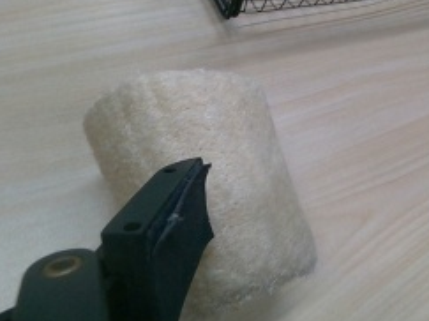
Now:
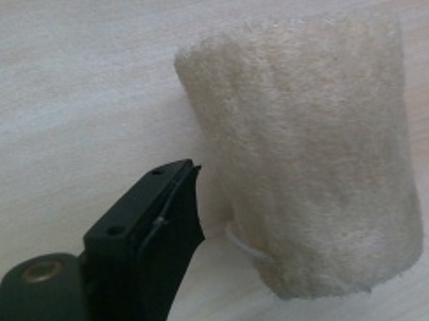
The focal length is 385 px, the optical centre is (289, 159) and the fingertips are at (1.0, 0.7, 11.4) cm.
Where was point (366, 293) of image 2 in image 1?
out of view
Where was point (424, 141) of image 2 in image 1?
[322, 208]
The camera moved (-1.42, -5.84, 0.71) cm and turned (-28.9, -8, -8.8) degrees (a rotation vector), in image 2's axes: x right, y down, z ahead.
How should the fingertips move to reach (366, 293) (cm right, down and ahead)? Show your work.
In image 1: out of view, so can't triangulate
Depth ≈ 17.0 cm
Right of the camera = (x - centre x) * depth / focal length = (366 - 289) * 17.0 / 385 = 3.4 cm
Down from the camera = (y - centre y) * depth / focal length = (293 - 159) * 17.0 / 385 = 5.9 cm
Offset = (right, down, depth) - fingertips = (3.4, 5.9, 17.0) - (1.0, 0.7, 11.4) = (2.4, 5.2, 5.6) cm
If I closed now, would that point be between the fingertips? no
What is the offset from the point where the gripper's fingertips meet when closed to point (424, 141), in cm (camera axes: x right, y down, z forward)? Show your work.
In image 1: (322, 208)
Lens distortion: small
Corrected for the turn = (322, 208) rotated by (28.9, 8, 8.8) degrees = (389, 15)
Disparity in y = 15 - 141 = -126 px
Pixels from centre = 15 - 159 = -144 px
Depth = (focal length * move down - pixels from centre * move ahead) / disparity = (385 * (-5.84) - (-144) * 0.71) / (-126) = (-2248.4 - (-102.24)) / (-126) = -2146.16 / (-126) = 17.0 cm
Right of the camera = (x - centre x) * depth / focal length = (424 - 289) * 17.0 / 385 = 6.0 cm
Down from the camera = (y - centre y) * depth / focal length = (141 - 159) * 17.0 / 385 = -0.8 cm
Offset = (right, down, depth) - fingertips = (6.0, -0.8, 17.0) - (1.0, 0.7, 11.4) = (5.0, -1.5, 5.6) cm
If I closed now, would that point be between the fingertips? no
